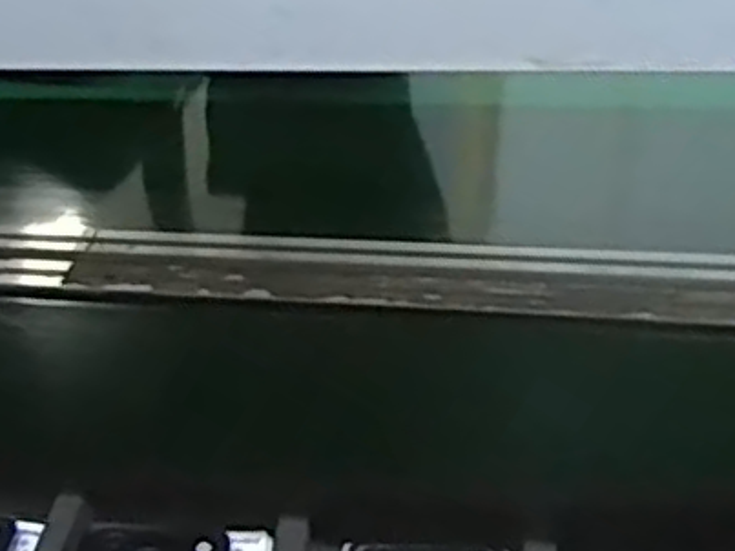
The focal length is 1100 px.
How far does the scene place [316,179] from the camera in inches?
57.33

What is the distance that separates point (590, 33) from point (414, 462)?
0.619 m

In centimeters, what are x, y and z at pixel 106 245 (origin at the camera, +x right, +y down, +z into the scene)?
(-23.1, -2.6, 95.3)

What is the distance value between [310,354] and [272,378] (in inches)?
1.41

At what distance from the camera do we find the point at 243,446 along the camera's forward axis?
0.867m

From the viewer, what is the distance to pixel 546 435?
903mm

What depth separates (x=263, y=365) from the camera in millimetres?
871

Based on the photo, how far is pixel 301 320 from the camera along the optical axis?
874 mm

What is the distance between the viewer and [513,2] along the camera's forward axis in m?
0.318

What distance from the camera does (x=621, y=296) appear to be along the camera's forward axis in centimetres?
88.2

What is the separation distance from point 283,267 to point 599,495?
313mm

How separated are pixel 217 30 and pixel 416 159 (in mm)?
1131

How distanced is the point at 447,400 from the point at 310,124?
60.5 cm

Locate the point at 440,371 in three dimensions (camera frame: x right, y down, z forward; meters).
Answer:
(0.055, 0.078, 0.893)

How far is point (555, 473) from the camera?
90.3 centimetres

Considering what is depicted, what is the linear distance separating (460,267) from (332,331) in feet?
0.386

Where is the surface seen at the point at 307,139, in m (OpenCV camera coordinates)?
(-0.081, -0.170, 1.414)

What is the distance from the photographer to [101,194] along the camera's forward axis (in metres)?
1.447
